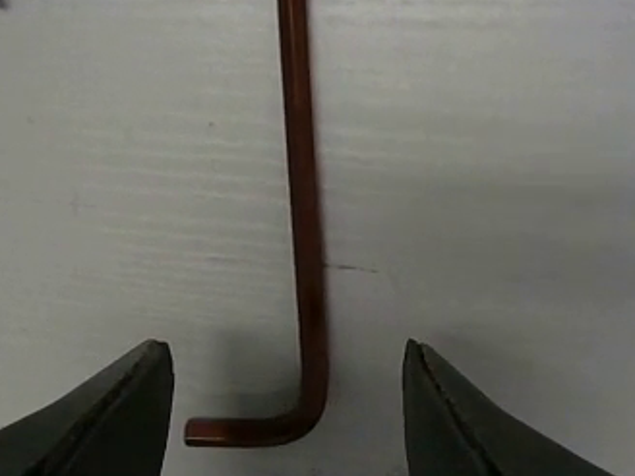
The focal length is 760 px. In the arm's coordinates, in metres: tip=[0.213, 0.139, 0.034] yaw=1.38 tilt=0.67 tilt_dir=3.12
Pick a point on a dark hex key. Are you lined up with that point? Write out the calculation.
Dark hex key: at (295, 132)
Spot straight below the gripper: (304, 329)
Error right in the image ≈ -0.001 m
Error up in the image ≈ 0.044 m
Image right, in the arm's axes = (cos(yaw), sin(yaw)) = (cos(1.38), sin(1.38)) = (0.190, 0.982)
Image up, in the arm's axes = (-sin(yaw), cos(yaw)) = (-0.982, 0.190)
Move = error right × image right + error up × image up = -0.001 × (0.190, 0.982) + 0.044 × (-0.982, 0.190) = (-0.043, 0.007) m
New position = tip + move = (0.213, 0.139) + (-0.043, 0.007) = (0.170, 0.146) m
Distance to move = √((-0.043)² + 0.007²) = 0.044 m
Lined up (within 0.02 m)? 0.044 ≥ 0.02, so no
